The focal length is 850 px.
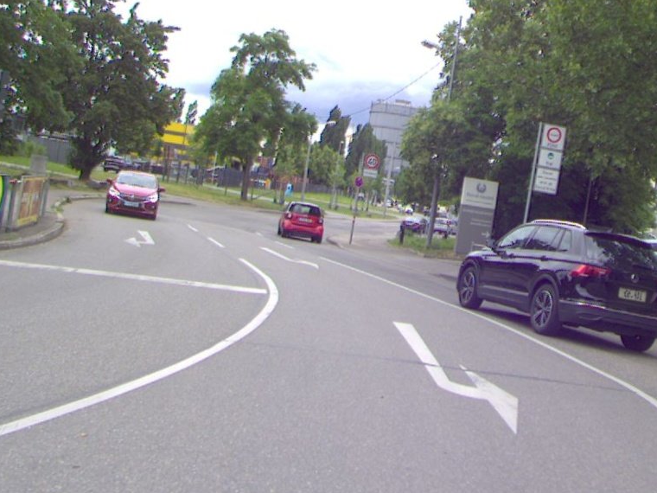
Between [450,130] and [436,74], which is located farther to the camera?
[436,74]

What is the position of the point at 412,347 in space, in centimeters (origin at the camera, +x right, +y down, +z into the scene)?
(94, 105, 931)

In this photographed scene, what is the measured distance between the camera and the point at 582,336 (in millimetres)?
13418

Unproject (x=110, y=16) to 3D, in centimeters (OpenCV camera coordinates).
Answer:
(-1167, -1201, 4701)

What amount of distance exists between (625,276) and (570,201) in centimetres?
3134

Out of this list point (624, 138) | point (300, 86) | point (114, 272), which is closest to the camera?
point (114, 272)

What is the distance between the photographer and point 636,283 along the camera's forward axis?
11342 millimetres

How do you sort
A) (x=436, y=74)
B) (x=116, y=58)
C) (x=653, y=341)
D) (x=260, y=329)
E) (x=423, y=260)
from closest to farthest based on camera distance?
(x=260, y=329) → (x=653, y=341) → (x=423, y=260) → (x=436, y=74) → (x=116, y=58)

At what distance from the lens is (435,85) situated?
40837mm

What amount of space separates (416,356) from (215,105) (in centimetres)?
5878

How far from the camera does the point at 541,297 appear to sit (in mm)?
12146

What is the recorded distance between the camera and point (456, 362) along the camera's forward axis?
28.4 ft

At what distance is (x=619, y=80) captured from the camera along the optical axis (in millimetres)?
20780

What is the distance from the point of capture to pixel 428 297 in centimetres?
1590

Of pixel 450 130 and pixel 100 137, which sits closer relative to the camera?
pixel 450 130

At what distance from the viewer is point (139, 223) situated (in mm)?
26967

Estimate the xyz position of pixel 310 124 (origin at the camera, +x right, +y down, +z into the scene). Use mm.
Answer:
(-1220, -9099, 66180)

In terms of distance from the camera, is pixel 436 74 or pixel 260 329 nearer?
pixel 260 329

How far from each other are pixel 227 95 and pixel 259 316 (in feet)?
181

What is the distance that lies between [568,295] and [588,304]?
0.31 m

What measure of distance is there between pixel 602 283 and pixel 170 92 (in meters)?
39.8

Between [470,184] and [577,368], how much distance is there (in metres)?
25.8

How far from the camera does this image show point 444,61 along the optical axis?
38.6m
